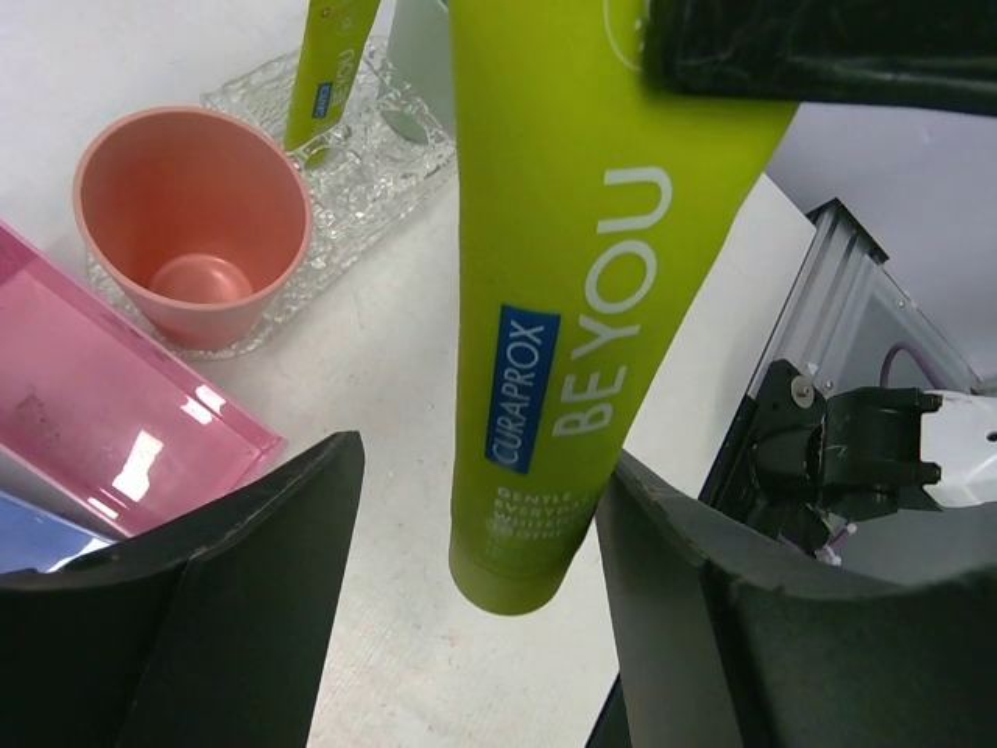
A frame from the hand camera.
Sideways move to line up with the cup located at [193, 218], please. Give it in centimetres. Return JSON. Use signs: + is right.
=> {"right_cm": -15.9}
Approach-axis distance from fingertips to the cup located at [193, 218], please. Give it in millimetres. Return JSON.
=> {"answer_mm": 188}
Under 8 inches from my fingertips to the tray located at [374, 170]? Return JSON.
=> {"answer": false}
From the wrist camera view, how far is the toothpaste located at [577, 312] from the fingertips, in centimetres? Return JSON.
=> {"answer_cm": 7.6}
